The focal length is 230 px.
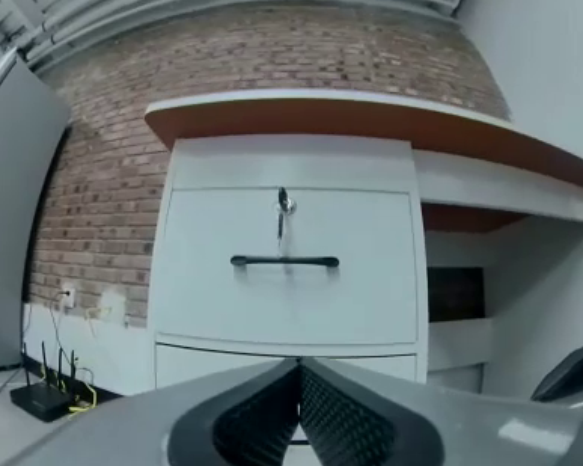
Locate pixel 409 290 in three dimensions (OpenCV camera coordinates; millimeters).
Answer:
(132, 64, 234)

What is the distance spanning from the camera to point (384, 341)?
0.22 m

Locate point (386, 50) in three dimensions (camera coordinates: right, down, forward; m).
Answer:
(0.542, -1.074, 1.085)

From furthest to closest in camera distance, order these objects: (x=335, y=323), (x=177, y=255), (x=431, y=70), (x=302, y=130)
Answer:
(x=431, y=70) → (x=302, y=130) → (x=177, y=255) → (x=335, y=323)

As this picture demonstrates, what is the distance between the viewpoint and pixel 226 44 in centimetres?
114.2

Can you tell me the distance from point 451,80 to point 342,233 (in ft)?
4.76

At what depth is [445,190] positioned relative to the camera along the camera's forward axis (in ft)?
0.91

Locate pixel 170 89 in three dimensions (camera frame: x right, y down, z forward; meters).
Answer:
(-0.653, -0.783, 1.061)

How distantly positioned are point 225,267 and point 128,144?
1153 millimetres

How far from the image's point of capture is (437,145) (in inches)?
11.03

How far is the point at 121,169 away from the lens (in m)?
0.95

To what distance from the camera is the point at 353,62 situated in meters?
1.05

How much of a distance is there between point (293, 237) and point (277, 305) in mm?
77

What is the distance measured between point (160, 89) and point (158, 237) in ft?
4.17

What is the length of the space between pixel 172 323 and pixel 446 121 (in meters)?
0.41

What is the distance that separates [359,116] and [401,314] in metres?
0.23

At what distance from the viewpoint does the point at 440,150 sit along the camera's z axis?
289 mm

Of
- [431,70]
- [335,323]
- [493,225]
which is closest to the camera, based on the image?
[335,323]

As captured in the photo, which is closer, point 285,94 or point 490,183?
point 285,94

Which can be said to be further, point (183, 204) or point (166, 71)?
point (166, 71)

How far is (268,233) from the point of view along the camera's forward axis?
0.26m

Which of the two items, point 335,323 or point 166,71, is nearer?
point 335,323

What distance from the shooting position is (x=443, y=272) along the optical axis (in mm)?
685
